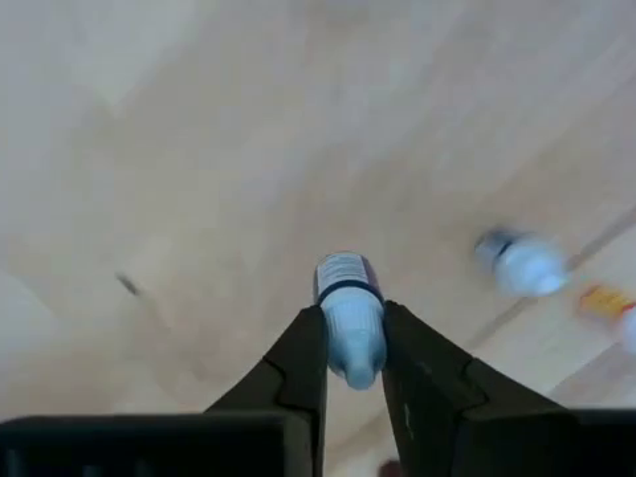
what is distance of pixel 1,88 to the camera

176 mm

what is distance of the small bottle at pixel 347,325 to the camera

94 mm

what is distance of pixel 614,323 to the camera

201 mm

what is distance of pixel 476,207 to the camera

189 mm

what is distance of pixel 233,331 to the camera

200 mm

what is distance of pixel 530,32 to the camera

174 mm

